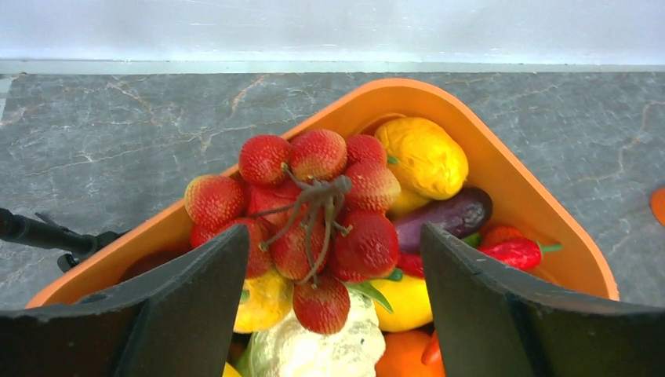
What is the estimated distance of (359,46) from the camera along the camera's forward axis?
485 millimetres

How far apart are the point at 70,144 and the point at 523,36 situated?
2.062 ft

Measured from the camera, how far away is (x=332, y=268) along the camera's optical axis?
204 millimetres

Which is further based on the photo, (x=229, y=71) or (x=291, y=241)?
(x=229, y=71)

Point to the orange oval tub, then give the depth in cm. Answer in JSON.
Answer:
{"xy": [510, 188], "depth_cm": 28.8}

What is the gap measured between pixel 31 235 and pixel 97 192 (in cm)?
17.1

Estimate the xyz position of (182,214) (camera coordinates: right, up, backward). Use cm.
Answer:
(-11.1, -1.7, -24.0)

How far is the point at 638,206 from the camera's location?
0.468m

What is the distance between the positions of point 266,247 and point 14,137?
0.420 metres

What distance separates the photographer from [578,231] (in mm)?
259

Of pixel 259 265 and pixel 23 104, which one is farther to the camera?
pixel 23 104

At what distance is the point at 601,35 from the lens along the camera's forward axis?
50.2 cm

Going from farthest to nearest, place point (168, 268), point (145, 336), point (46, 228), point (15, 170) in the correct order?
point (15, 170) > point (46, 228) > point (168, 268) > point (145, 336)

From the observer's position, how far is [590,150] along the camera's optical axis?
0.489 metres

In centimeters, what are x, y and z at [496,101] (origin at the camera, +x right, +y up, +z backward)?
(23.5, 13.0, -49.9)

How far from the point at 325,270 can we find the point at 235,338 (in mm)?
121

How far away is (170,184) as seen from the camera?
0.409m

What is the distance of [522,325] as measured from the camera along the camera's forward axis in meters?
0.068
